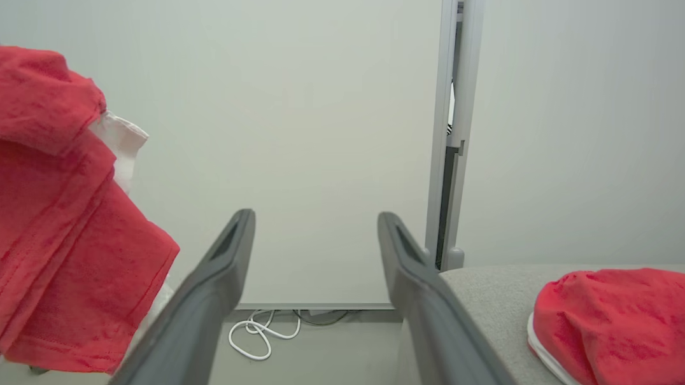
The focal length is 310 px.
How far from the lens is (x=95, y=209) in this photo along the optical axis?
7.02 inches

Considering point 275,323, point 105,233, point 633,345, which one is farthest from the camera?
point 275,323

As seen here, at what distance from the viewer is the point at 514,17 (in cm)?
62.3

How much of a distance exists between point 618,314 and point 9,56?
0.43 meters

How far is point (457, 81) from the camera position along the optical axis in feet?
2.20

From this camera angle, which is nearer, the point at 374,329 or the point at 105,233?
the point at 105,233

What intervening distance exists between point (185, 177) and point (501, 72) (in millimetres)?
729

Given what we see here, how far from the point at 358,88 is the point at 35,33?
28.20 inches

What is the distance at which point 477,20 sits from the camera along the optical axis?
627mm

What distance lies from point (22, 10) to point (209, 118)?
1.527 ft

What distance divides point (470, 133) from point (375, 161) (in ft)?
0.69

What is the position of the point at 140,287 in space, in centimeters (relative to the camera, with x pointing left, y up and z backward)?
(14.3, -6.7, -20.5)

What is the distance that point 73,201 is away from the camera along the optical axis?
0.548 feet

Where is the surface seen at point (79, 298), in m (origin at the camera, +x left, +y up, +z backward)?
(0.171, -0.069, -0.183)

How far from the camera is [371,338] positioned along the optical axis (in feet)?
2.67

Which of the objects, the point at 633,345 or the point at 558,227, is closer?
the point at 633,345

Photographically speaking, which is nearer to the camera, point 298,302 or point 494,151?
point 494,151

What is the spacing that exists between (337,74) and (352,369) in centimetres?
66.9

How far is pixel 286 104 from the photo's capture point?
0.67 meters

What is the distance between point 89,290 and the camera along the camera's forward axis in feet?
0.61

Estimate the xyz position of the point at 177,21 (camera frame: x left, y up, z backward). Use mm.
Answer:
(338, 353, -619)

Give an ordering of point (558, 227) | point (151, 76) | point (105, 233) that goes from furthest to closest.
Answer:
point (558, 227), point (151, 76), point (105, 233)

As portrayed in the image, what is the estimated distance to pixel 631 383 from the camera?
0.22 meters
